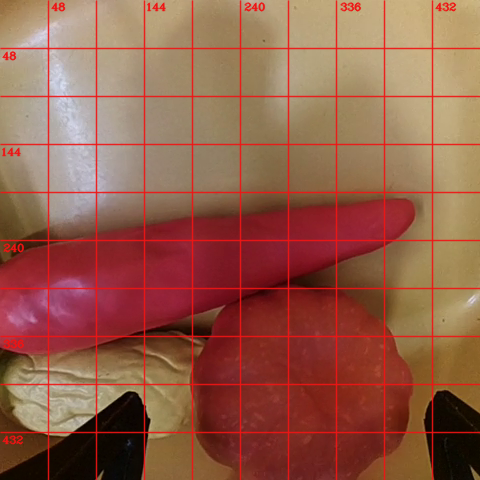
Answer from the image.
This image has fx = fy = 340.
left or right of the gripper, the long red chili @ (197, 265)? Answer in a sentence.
I'd say left.
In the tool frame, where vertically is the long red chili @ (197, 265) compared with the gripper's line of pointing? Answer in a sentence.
Jog 38 millimetres up.
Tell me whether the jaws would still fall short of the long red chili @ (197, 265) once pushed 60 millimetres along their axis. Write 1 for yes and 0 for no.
0
